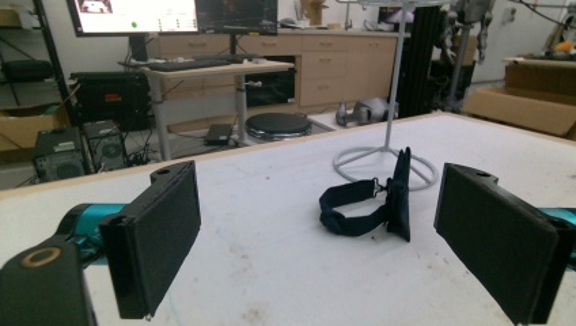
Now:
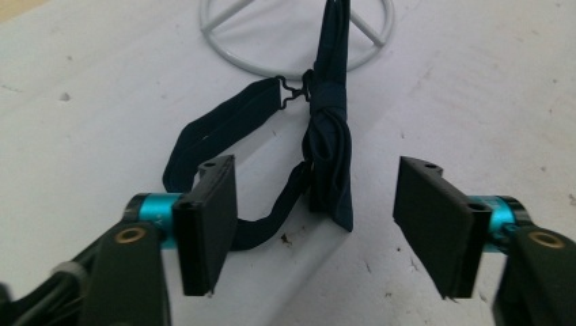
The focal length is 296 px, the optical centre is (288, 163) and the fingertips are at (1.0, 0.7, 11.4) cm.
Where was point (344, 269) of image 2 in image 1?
[404, 254]
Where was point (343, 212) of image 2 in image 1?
[404, 229]
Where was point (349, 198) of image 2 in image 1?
[408, 226]
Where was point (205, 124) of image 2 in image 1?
[337, 188]
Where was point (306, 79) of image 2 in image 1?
[388, 181]
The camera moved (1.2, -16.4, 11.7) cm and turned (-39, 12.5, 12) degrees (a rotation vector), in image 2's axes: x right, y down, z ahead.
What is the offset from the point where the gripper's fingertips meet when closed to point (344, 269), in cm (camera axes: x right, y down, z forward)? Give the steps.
Match in image 1: (404, 254)
Lens distortion: small
Without the rotation = (404, 254) rotated by (39, -12.5, -12) degrees = (331, 25)
Parallax in y = 25 - 269 = -244 px
Pixels from centre = 25 - 163 = -138 px
Depth = (focal length · move down - pixels from centre · move ahead) / parallax = (296 · (-16.4) - (-138) · 11.7) / (-244) = (-4854.4 - (-1614.6)) / (-244) = -3239.8 / (-244) = 13.3 cm
Right of the camera = (x - centre x) · depth / focal length = (344 - 288) · 13.3 / 296 = 2.5 cm
Down from the camera = (y - centre y) · depth / focal length = (269 - 163) · 13.3 / 296 = 4.8 cm
From the fingertips = (right, down, depth) - fingertips = (2.5, 4.8, 13.3) - (1.0, 0.7, 11.4) = (1.5, 4.1, 1.9) cm
Between the fingers? no
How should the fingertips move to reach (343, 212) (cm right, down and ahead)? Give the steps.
Match in image 1: (404, 229)
Lens distortion: small
Without the rotation = (404, 229) rotated by (39, -12.5, -12) degrees = (330, -2)
Parallax in y = -2 - 212 = -214 px
Pixels from centre = -2 - 163 = -165 px
Depth = (focal length · move down - pixels from centre · move ahead) / parallax = (296 · (-16.4) - (-165) · 11.7) / (-214) = (-4854.4 - (-1930.5)) / (-214) = -2923.9 / (-214) = 13.7 cm
Right of the camera = (x - centre x) · depth / focal length = (343 - 288) · 13.7 / 296 = 2.5 cm
Down from the camera = (y - centre y) · depth / focal length = (212 - 163) · 13.7 / 296 = 2.3 cm
From the fingertips = (right, down, depth) - fingertips = (2.5, 2.3, 13.7) - (1.0, 0.7, 11.4) = (1.5, 1.6, 2.3) cm
Between the fingers? no
